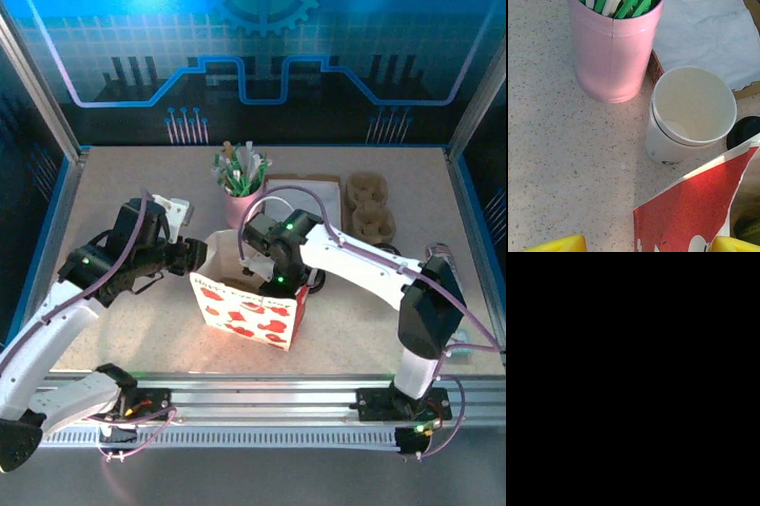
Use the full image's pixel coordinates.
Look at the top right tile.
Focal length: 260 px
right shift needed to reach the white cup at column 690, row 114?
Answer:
Yes
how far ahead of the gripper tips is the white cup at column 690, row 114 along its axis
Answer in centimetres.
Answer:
24.8 cm
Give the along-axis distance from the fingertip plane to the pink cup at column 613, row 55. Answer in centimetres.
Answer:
23.5 cm
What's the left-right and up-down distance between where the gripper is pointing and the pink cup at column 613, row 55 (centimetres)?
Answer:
4.0 cm left, 4.5 cm up
